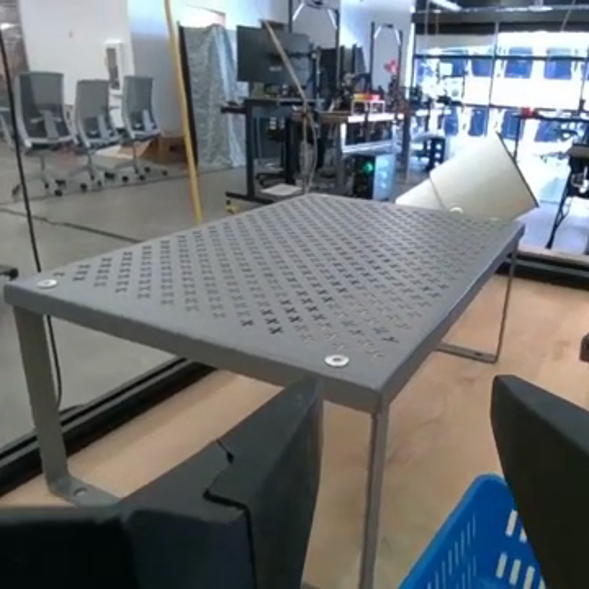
If arms enter from the left and right edges of the photo and the nearer arm always does the grasp, should the left arm take the grey stand at (71, 490)? yes
Is the blue basket at (478, 555) neither right of the centre nor in the exact middle of the photo? no
If you had to point to where the blue basket at (478, 555) isn't, would you point right or left of centre? left
